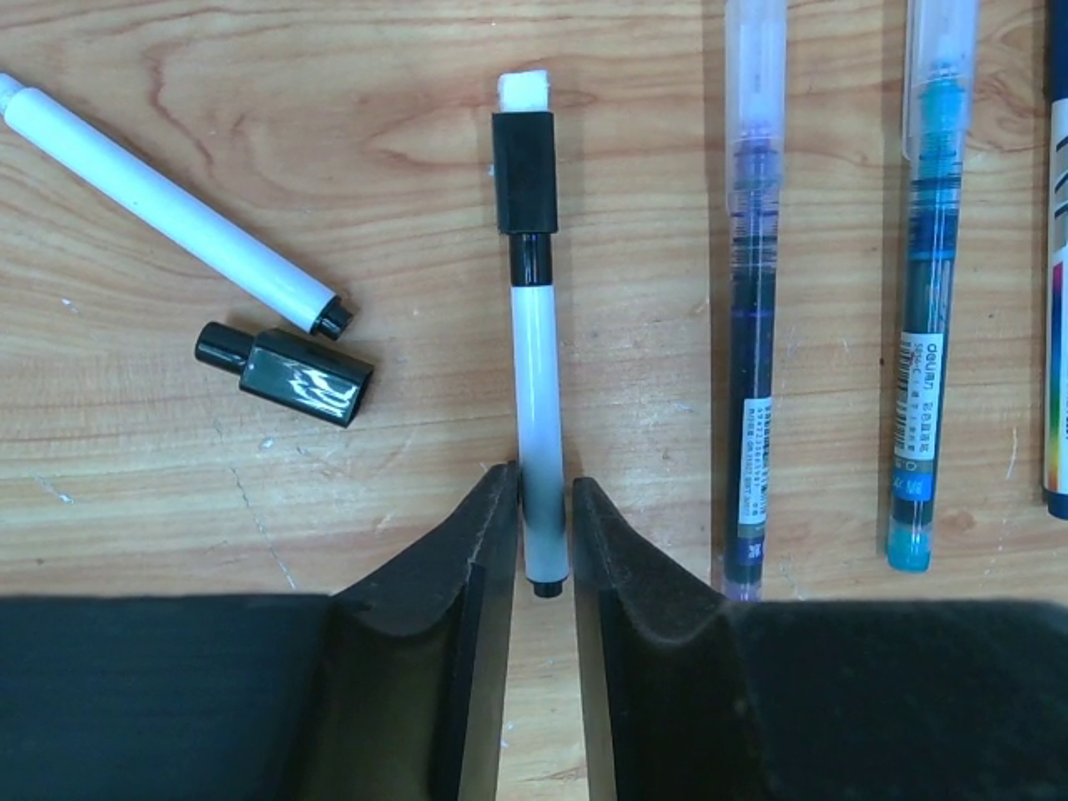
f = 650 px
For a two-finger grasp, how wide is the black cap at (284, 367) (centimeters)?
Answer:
A gripper closing on the black cap at (284, 367) needs an opening of about 1.4 cm.
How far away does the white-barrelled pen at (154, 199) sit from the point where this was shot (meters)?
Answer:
The depth of the white-barrelled pen at (154, 199) is 0.125 m.
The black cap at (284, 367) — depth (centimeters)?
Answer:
From where the picture was taken, the black cap at (284, 367) is about 13.1 cm away.
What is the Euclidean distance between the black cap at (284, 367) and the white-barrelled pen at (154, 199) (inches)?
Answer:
The vector from the black cap at (284, 367) to the white-barrelled pen at (154, 199) has a length of 1.6 in.
